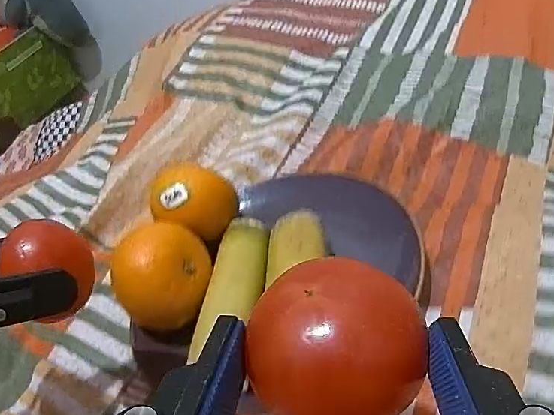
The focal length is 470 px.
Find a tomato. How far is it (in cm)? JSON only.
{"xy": [336, 335], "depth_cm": 10.4}
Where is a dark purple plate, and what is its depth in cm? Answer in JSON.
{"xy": [365, 223], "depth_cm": 29.6}
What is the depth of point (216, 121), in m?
0.446
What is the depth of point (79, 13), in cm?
138.2
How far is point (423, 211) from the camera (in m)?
0.326
